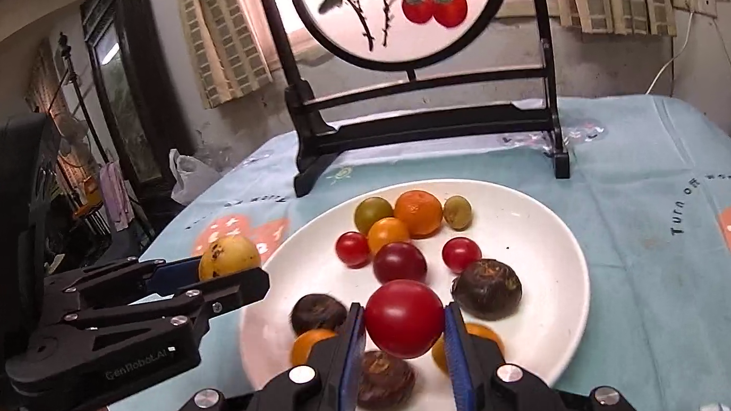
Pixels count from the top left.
Could you tell me the width of the round red tomato at (353, 250)? Roughly is fine. Don't use digits.
Answer:
Three centimetres.
What is the Euclidean distance between the yellow fruit at (232, 253) and the white plate at (512, 229)? Roughly is fine. Don't use digits.
Answer:
Twenty-one centimetres.
For the yellow fruit at (232, 253) and the round red tomato at (353, 250), whose distance to the camera is larger?
Answer:
The round red tomato.
